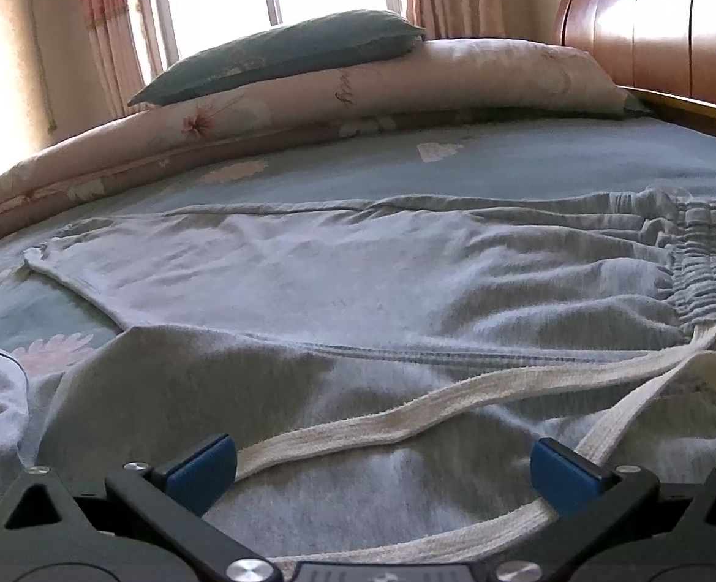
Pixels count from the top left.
The camera sees the surface at <486, 11> at a depth of 185.5 cm.
The estimated depth of the surface at <275, 367> from the camera is 20.1 cm.
Of the surface at <587, 23> and the surface at <356, 1>, the one nearer the lens is the surface at <587, 23>.
The camera depth at the surface at <465, 173> is 49.5 cm.
